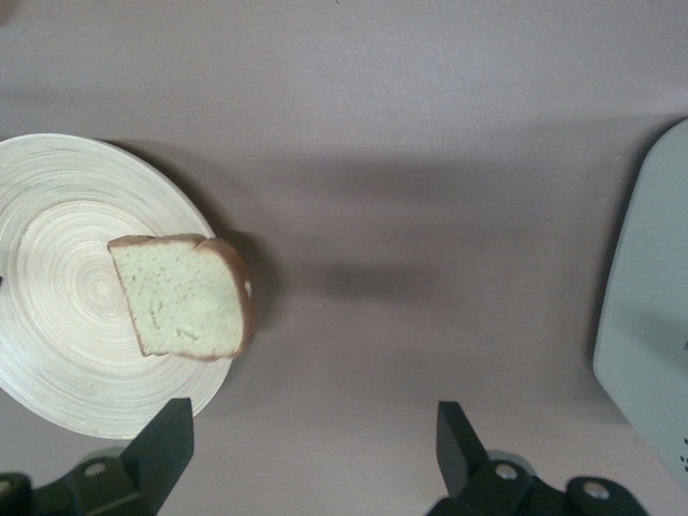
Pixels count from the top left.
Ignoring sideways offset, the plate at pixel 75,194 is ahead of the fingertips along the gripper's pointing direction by 24 centimeters.
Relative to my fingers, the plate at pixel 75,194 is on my left.
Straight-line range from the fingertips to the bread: 23 centimeters.
